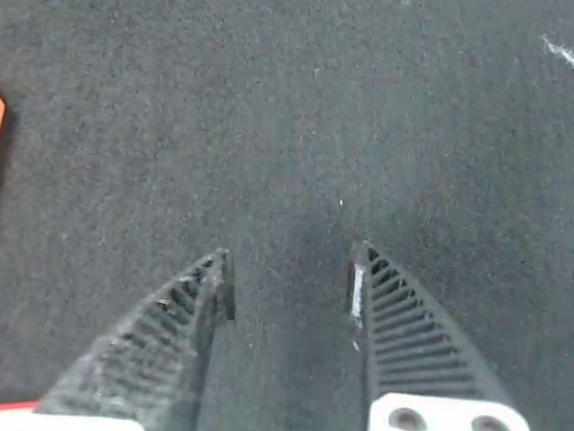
**Question:** Tell me how far it is between point (27, 369) and the tabletop seen at (417, 79).
**Answer:** Approx. 167 millimeters.

**Question:** What is the depth value of point (104, 13)?
**Answer:** Approx. 171 millimeters.

**Question:** The tabletop seen at (417, 79) — depth?
**Answer:** Approx. 183 millimeters.

**Question:** what depth is point (8, 278) at
**Answer:** Approx. 155 millimeters.

**Question:** Out of point (27, 369) and point (401, 40), which is closer in?
**Answer:** Point (27, 369).

